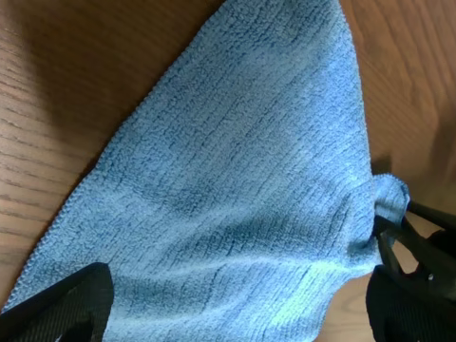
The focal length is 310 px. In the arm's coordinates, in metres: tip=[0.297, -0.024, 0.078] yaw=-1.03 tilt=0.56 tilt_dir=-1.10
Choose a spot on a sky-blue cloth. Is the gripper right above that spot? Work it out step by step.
Sky-blue cloth: pixel (222, 202)
Spot straight below the gripper: (146, 167)
Error right in the picture ≈ 0.044 m
Error up in the picture ≈ -0.036 m
Picture right, in the arm's axes = (cos(yaw), sin(yaw)) = (cos(-1.03), sin(-1.03)) = (0.515, -0.857)
Picture up, in the arm's axes = (-sin(yaw), cos(yaw)) = (0.857, 0.515)
Move = error right × picture right + error up × picture up = 0.044 × (0.515, -0.857) + (-0.036) × (0.857, 0.515) = (-0.008, -0.056) m
New position = tip + move = (0.297, -0.024) + (-0.008, -0.056) = (0.289, -0.080) m
Distance to move = √((-0.008)² + (-0.056)²) = 0.057 m
Lined up (within 0.02 m)? 0.057 ≥ 0.02, so no
